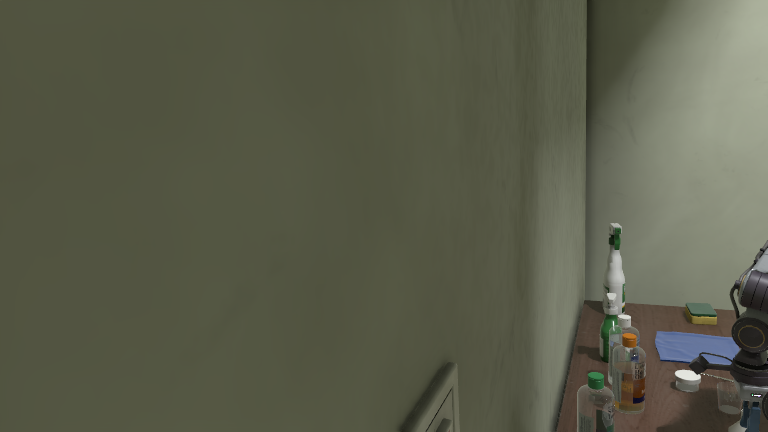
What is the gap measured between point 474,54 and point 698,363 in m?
0.826

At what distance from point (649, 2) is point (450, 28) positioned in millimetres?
1660

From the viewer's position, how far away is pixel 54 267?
14.4 centimetres

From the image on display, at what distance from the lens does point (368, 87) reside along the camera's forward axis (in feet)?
1.039

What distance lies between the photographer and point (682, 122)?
1.863 meters

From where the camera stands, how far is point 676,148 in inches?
74.17

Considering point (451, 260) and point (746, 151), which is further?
point (746, 151)

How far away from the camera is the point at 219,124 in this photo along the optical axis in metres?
0.202

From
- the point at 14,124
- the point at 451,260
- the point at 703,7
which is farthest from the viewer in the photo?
the point at 703,7

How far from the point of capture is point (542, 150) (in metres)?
0.972

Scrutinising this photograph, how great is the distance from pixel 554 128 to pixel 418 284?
81.5cm

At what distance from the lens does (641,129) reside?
1912mm

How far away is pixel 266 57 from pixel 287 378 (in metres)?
0.130

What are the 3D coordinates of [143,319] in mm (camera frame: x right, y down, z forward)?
(-70, 30, 171)

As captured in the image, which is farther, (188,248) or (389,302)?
(389,302)

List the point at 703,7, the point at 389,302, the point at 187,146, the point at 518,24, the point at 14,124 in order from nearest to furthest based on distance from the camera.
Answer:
the point at 14,124 < the point at 187,146 < the point at 389,302 < the point at 518,24 < the point at 703,7

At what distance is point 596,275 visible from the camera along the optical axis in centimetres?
205.4

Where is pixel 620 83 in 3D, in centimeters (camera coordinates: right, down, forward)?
(76.6, -42.9, 190.9)

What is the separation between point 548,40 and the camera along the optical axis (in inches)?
40.10

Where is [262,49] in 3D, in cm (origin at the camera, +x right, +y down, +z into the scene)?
(-4.6, -6.3, 22.4)

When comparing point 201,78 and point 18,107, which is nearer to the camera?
point 18,107

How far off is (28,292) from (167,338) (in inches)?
1.95

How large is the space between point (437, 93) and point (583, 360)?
3.961 ft
